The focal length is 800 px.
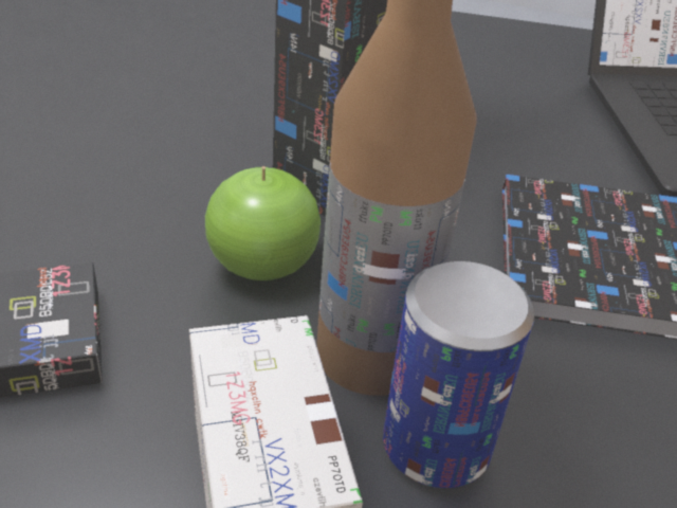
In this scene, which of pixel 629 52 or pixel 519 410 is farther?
pixel 629 52

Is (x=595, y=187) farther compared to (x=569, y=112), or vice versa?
(x=569, y=112)

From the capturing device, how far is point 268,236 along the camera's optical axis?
0.541 m

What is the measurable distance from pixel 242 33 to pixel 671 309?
1.891 feet

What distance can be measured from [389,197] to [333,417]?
0.381 ft

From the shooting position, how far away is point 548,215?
65.2 cm

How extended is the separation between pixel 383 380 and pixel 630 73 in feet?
1.816

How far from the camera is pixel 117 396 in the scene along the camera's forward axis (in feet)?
1.631

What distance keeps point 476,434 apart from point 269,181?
23.0 centimetres

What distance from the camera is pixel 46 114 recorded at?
75.2 cm

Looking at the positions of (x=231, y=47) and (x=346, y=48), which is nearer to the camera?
(x=346, y=48)

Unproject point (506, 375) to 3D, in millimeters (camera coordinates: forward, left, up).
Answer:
(405, -85, -62)

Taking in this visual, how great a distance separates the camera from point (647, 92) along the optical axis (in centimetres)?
84.7

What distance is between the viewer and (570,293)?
1.894 feet

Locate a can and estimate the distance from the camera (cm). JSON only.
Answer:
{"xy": [454, 372], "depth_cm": 39.6}

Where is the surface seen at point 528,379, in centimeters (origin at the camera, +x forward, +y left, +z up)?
(53.2, -12.7, -8.4)

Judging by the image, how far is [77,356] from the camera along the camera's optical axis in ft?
1.591

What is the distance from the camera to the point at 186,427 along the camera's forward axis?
1.584 ft
